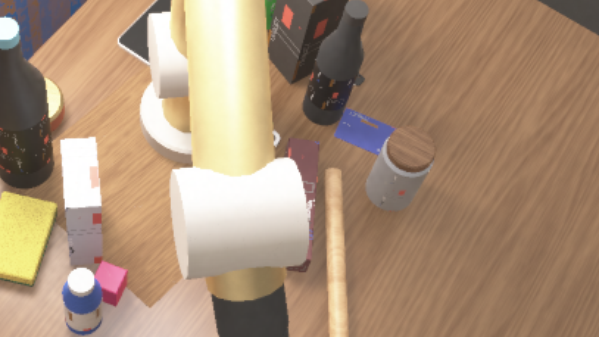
Input: Let me know whether the hammer at [337, 309] is farther from the camera than 1.8 ft. (Y/N)
Output: Y
Input: How much distance lies between the hammer at [337, 309] and the bottle at [336, 66], point to point, in feet?
Output: Close to 1.0 ft.
Input: please estimate depth for point [580, 272]
(in feet)
Output: Around 4.6 ft.
Input: Point [315, 87] — depth, in feet?
Output: That's 4.5 ft.
Input: Estimate the camera's range to the bottle at [336, 66]. (in feet)
Output: It's 4.3 ft away.
Input: From this vantage point, how far off is the card at [362, 131], in feet?
Output: Depth: 4.7 ft.
Input: The card at [362, 131] to the block at [111, 281], how far, in feet?
Output: Estimated: 1.4 ft.
Input: how far away is point [255, 271] from the camera in this shot
(in feet)
Output: About 3.1 ft from the camera.
